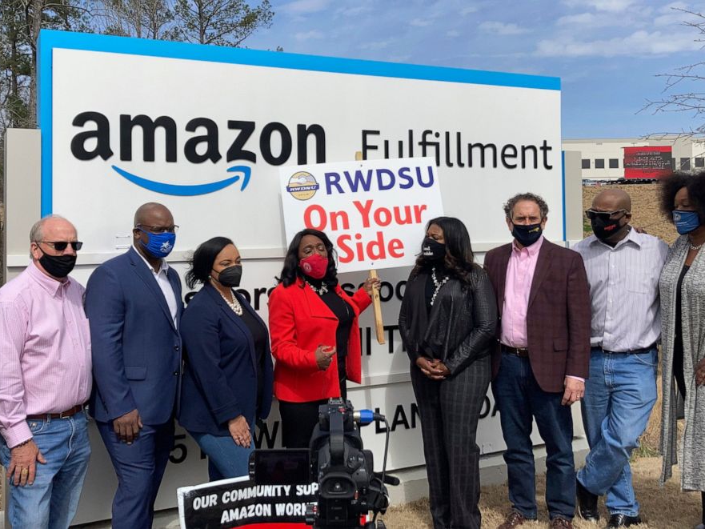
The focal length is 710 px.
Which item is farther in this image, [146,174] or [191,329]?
[146,174]

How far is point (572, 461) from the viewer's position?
15.5ft

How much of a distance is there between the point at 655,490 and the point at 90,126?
16.5 ft

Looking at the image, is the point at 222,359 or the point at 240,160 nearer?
the point at 222,359

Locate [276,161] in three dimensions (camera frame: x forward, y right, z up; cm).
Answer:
(523, -56, 76)

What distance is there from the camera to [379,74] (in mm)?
5584

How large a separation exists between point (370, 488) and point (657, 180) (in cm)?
347

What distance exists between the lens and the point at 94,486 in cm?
465

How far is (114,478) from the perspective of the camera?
185 inches

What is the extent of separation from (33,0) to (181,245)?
584 inches

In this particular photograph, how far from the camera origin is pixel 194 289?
4884 mm

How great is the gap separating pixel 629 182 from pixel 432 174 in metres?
51.8

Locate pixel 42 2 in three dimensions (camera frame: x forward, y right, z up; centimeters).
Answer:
(1678, -732, 620)

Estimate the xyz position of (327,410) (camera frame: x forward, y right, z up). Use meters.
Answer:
(2.52, -0.09, -0.52)

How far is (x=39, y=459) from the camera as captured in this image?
341 cm

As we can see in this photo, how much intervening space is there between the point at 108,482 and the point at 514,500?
2.74m

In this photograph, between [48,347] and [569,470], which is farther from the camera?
[569,470]

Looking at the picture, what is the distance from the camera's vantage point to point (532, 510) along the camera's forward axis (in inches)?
189

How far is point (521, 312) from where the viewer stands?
4.59m

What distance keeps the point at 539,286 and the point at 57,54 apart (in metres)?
3.39

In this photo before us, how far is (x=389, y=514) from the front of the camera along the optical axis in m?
5.34
